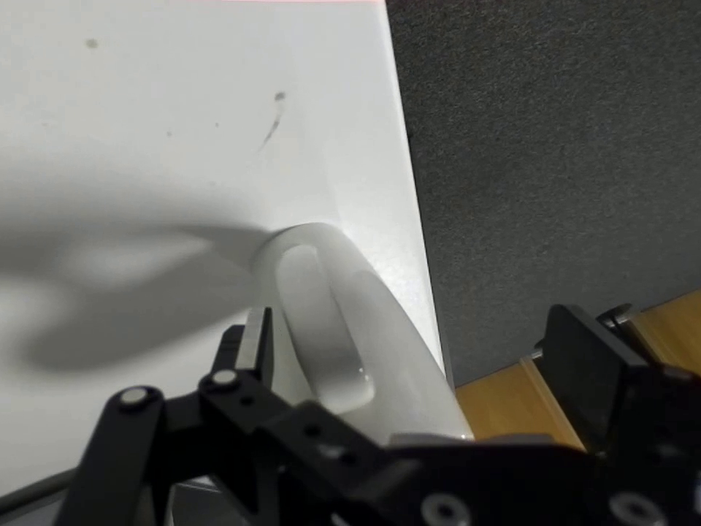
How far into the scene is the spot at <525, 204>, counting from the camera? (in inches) 85.5 in.
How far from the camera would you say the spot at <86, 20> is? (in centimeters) 11.6 cm.
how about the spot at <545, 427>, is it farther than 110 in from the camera Yep.
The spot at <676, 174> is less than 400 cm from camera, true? Yep.
